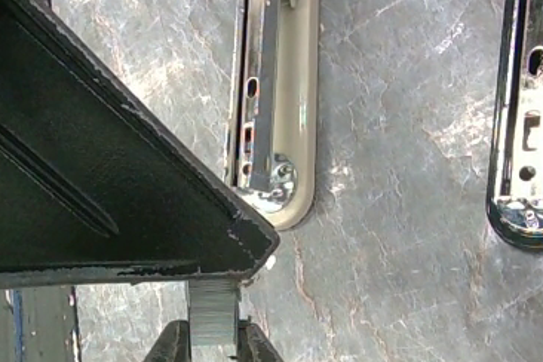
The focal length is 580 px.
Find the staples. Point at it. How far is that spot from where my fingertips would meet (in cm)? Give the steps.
Where the fingertips would meet: pixel (212, 339), depth ~ 14.9 cm
Staples: pixel (214, 310), depth ~ 13.8 cm
Ahead = object depth - fingertip depth = 13.8 - 14.9 = -1.1 cm
Right of the fingertips ~ 0.1 cm
Down from the fingertips ~ -0.8 cm
Distance = sqrt(ahead**2 + right**2 + down**2) = sqrt((-1.1)**2 + 0.1**2 + (-0.8)**2) = 1.4 cm
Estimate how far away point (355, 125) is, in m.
0.258
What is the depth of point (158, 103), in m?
0.335
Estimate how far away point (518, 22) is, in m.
0.195
